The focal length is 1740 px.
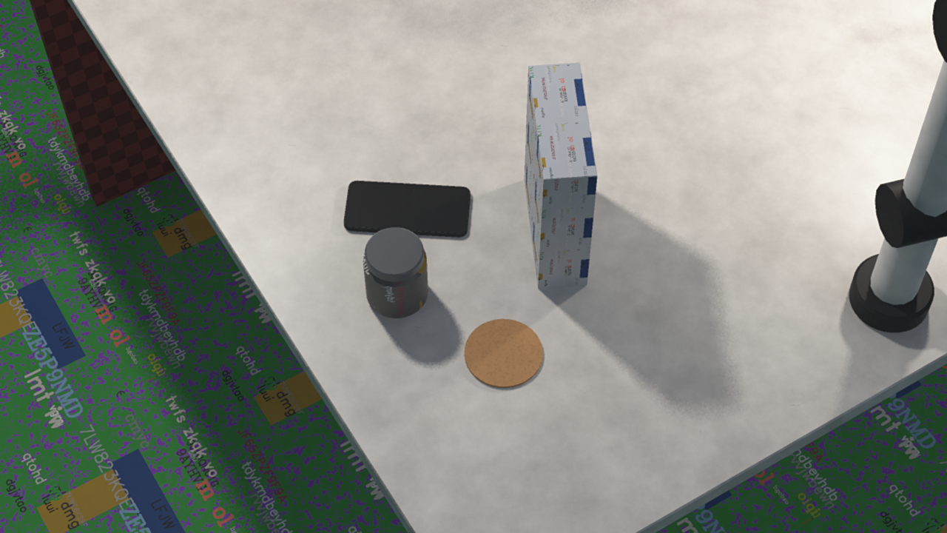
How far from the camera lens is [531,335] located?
208.6 cm

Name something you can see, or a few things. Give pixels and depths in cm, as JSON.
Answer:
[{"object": "jar", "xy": [396, 272], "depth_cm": 202.7}, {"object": "phone", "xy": [408, 208], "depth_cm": 218.5}]

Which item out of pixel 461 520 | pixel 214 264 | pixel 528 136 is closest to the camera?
pixel 461 520

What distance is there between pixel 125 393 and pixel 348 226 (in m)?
0.892

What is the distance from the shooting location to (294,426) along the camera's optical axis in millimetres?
2873

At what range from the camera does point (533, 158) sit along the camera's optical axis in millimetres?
2049

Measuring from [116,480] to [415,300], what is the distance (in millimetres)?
948

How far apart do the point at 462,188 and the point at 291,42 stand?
1.117ft

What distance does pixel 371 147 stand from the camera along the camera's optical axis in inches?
88.51

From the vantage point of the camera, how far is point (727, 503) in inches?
110.01

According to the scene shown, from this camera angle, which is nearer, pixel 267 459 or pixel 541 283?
pixel 541 283

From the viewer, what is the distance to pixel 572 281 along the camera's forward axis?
2121mm

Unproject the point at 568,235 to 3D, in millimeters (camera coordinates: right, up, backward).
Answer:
(111, 37, -2036)

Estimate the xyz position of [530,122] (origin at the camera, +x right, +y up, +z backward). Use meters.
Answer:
(0.067, 0.171, -2.065)

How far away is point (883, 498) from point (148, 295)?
50.53 inches

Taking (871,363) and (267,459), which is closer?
(871,363)

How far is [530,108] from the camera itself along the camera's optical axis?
6.694 feet

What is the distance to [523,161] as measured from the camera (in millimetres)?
2236
